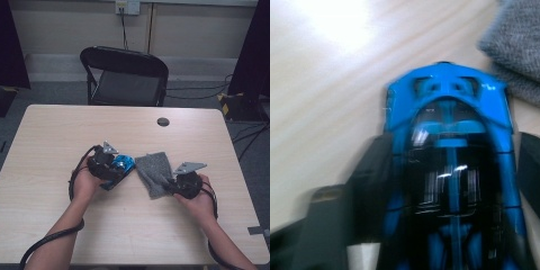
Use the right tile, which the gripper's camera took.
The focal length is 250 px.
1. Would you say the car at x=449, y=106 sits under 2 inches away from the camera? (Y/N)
N
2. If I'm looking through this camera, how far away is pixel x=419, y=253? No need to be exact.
3 inches
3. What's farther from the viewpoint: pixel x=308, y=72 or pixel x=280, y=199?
pixel x=308, y=72
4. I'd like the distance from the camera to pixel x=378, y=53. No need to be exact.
7 inches
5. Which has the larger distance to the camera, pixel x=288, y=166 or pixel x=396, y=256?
pixel x=288, y=166
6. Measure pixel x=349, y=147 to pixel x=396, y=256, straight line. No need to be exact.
3 inches
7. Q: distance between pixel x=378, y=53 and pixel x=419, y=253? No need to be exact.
5 inches
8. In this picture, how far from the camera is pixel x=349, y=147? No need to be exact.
6 inches
